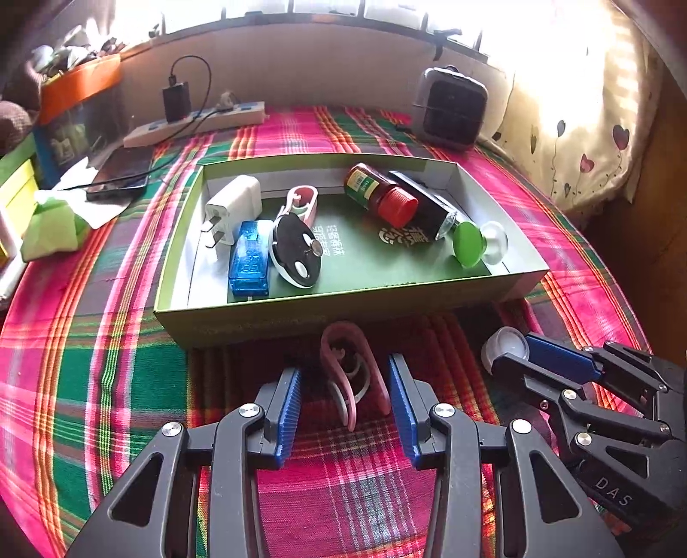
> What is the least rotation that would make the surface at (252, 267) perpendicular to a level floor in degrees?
approx. 88 deg
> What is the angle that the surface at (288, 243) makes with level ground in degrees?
approx. 55 deg
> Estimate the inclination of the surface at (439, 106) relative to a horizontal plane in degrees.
approx. 83 deg
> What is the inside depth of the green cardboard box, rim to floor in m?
approx. 0.035 m
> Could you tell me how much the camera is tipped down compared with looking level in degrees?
approx. 49 deg
